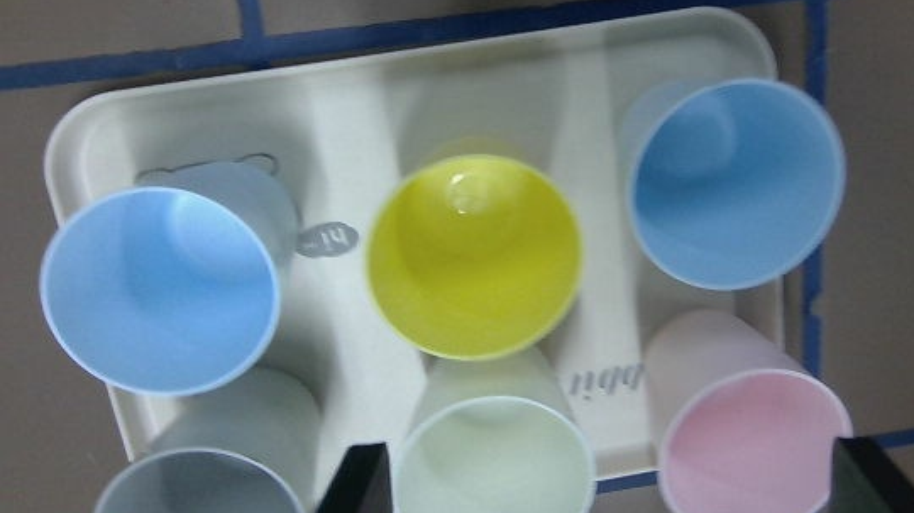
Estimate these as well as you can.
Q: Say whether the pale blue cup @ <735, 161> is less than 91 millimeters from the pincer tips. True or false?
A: false
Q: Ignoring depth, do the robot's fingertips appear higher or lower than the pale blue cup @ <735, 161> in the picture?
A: lower
